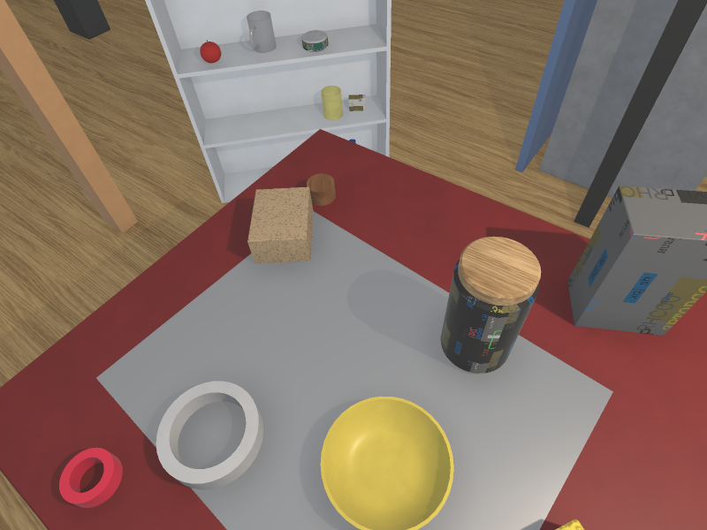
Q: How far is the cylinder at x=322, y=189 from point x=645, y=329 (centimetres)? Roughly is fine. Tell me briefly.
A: The distance of the cylinder at x=322, y=189 from point x=645, y=329 is about 44 cm.
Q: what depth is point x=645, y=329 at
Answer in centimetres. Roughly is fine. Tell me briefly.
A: Point x=645, y=329 sits 51 cm from the camera.
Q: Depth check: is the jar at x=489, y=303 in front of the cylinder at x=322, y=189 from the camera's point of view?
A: yep
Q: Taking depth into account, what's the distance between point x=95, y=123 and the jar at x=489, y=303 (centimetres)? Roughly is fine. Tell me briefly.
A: Measured in 3D, the distance from point x=95, y=123 to the jar at x=489, y=303 is 246 cm.
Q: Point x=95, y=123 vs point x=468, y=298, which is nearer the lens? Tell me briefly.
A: Out of point x=95, y=123 and point x=468, y=298, closest to the camera is point x=468, y=298.
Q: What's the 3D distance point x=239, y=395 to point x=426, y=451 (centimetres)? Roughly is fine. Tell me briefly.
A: Straight-line distance, point x=239, y=395 to point x=426, y=451: 20 cm.
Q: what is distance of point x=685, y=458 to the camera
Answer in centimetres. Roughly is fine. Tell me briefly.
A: From the viewpoint of this photo, point x=685, y=458 is 44 cm away.
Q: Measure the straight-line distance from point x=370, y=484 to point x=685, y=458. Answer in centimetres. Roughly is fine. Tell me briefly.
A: The Euclidean distance from point x=370, y=484 to point x=685, y=458 measures 30 cm.
